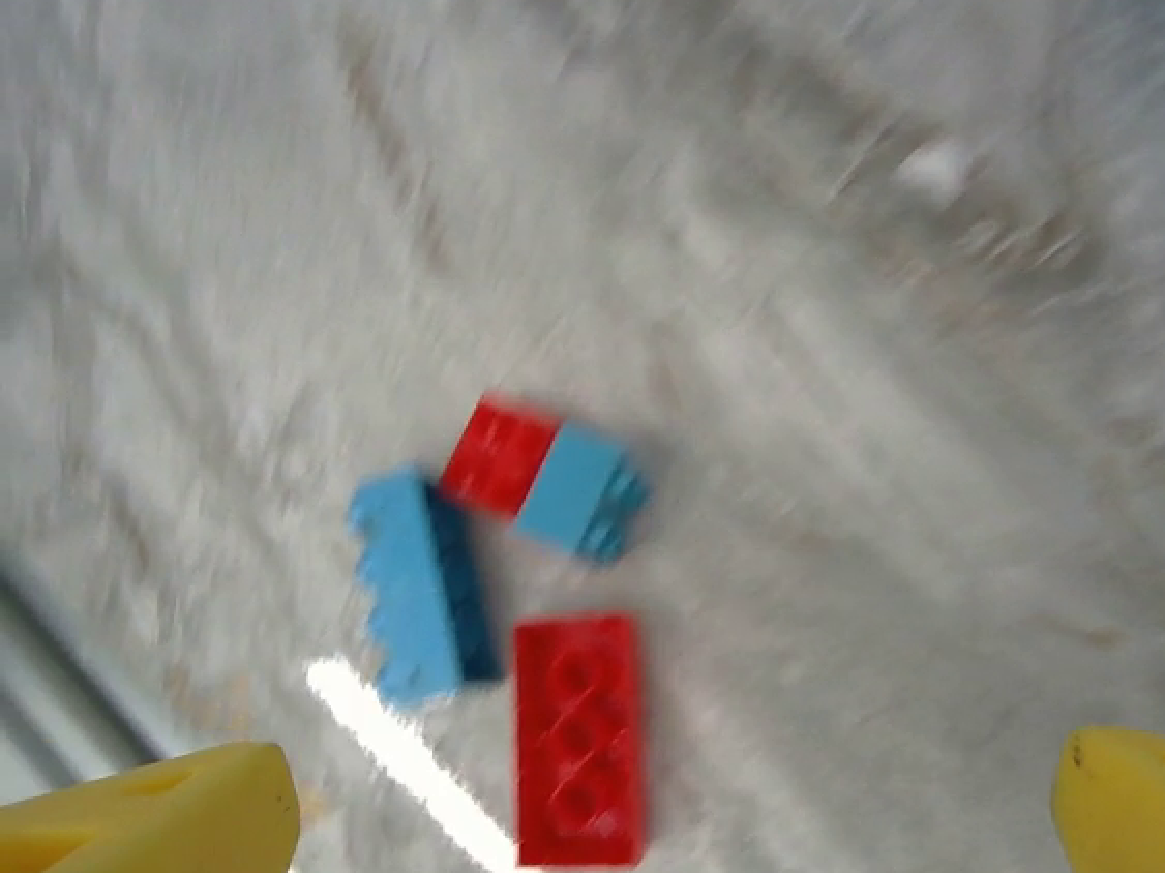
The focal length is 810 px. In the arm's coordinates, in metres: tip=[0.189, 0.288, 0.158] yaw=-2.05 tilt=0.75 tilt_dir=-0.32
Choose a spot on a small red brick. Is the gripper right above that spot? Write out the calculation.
Small red brick: pixel (497, 456)
Going straight down, the gripper lands at: (748, 735)
Offset right in the picture ≈ -0.067 m
Offset up in the picture ≈ 0.078 m
Picture right, in the arm's axes = (cos(yaw), sin(yaw)) = (cos(-2.05), sin(-2.05)) = (-0.461, -0.887)
Picture up, in the arm's axes = (-sin(yaw), cos(yaw)) = (0.887, -0.461)
Move = offset right × picture right + offset up × picture up = -0.067 × (-0.461, -0.887) + 0.078 × (0.887, -0.461) = (0.100, 0.023) m
Goal = tip + move = (0.189, 0.288) + (0.100, 0.023) = (0.289, 0.311) m
Length of the move = √(0.100² + 0.023²) = 0.103 m
Lined up (within 0.02 m)? 0.103 ≥ 0.02, so no
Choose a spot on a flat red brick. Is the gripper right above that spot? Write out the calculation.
Flat red brick: pixel (576, 735)
Going straight down, the gripper lands at: (748, 735)
Offset right in the picture ≈ -0.045 m
Offset up in the picture ≈ 0.002 m
Picture right, in the arm's axes = (cos(yaw), sin(yaw)) = (cos(-2.05), sin(-2.05)) = (-0.461, -0.887)
Picture up, in the arm's axes = (-sin(yaw), cos(yaw)) = (0.887, -0.461)
Move = offset right × picture right + offset up × picture up = -0.045 × (-0.461, -0.887) + 0.002 × (0.887, -0.461) = (0.023, 0.039) m
Goal = tip + move = (0.189, 0.288) + (0.023, 0.039) = (0.212, 0.327) m
Length of the move = √(0.023² + 0.039²) = 0.045 m
Lined up (within 0.02 m)? 0.045 ≥ 0.02, so no
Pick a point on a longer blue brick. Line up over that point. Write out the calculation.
Longer blue brick: pixel (421, 590)
Going straight down, the gripper lands at: (748, 735)
Offset right in the picture ≈ -0.085 m
Offset up in the picture ≈ 0.039 m
Picture right, in the arm's axes = (cos(yaw), sin(yaw)) = (cos(-2.05), sin(-2.05)) = (-0.461, -0.887)
Picture up, in the arm's axes = (-sin(yaw), cos(yaw)) = (0.887, -0.461)
Move = offset right × picture right + offset up × picture up = -0.085 × (-0.461, -0.887) + 0.039 × (0.887, -0.461) = (0.074, 0.057) m
Goal = tip + move = (0.189, 0.288) + (0.074, 0.057) = (0.263, 0.345) m
Length of the move = √(0.074² + 0.057²) = 0.093 m
Lined up before moving (within 0.02 m)? 0.093 ≥ 0.02, so no
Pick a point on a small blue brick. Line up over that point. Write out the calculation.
Small blue brick: pixel (580, 487)
Going straight down, the gripper lands at: (748, 735)
Offset right in the picture ≈ -0.040 m
Offset up in the picture ≈ 0.066 m
Picture right, in the arm's axes = (cos(yaw), sin(yaw)) = (cos(-2.05), sin(-2.05)) = (-0.461, -0.887)
Picture up, in the arm's axes = (-sin(yaw), cos(yaw)) = (0.887, -0.461)
Move = offset right × picture right + offset up × picture up = -0.040 × (-0.461, -0.887) + 0.066 × (0.887, -0.461) = (0.077, 0.005) m
Goal = tip + move = (0.189, 0.288) + (0.077, 0.005) = (0.266, 0.293) m
Length of the move = √(0.077² + 0.005²) = 0.077 m
Lined up before moving (within 0.02 m)? 0.077 ≥ 0.02, so no
